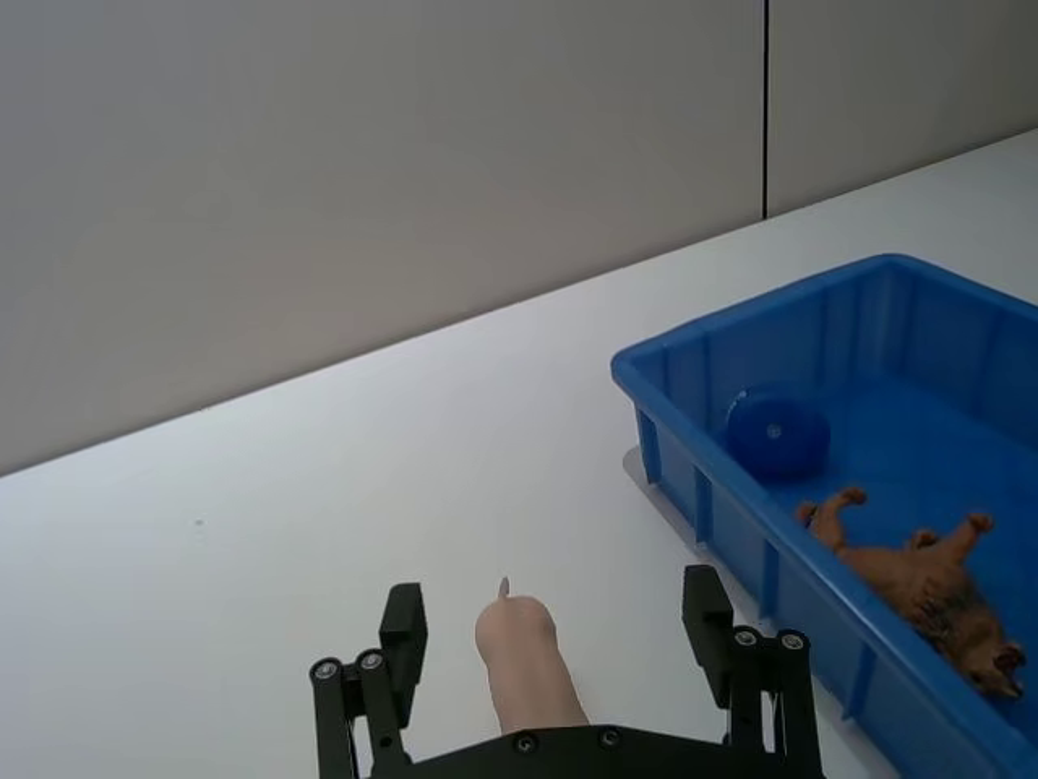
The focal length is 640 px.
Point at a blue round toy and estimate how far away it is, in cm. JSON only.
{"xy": [776, 430], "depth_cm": 29.8}
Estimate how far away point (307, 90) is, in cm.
41.2
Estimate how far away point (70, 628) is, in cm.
29.7
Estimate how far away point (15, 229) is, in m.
0.39
